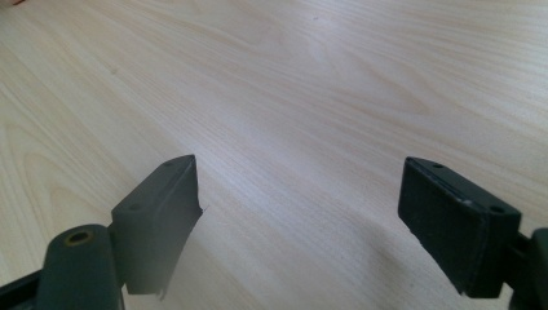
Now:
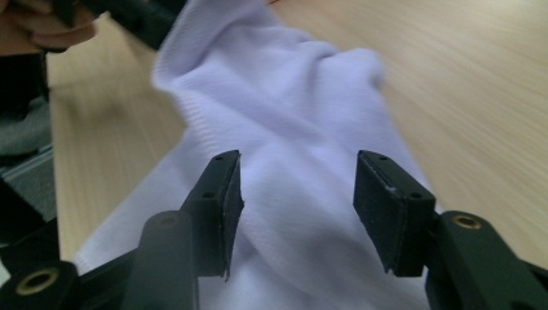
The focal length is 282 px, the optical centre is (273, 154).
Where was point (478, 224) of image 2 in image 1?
on the gripper
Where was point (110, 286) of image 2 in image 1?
on the gripper
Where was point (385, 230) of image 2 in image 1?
on the gripper
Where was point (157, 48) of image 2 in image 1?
moved
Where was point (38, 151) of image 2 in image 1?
out of view
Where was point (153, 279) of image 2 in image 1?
on the gripper
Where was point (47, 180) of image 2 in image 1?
out of view
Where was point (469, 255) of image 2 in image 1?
on the gripper
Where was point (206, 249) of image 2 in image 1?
on the gripper
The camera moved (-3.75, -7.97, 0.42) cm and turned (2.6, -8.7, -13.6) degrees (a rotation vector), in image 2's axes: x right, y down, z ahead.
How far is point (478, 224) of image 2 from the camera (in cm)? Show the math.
In image 1: it moves with the camera, so can't triangulate
Estimated depth: about 6.3 cm
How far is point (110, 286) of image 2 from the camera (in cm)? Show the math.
In image 1: it moves with the camera, so can't triangulate
Estimated depth: about 6.0 cm
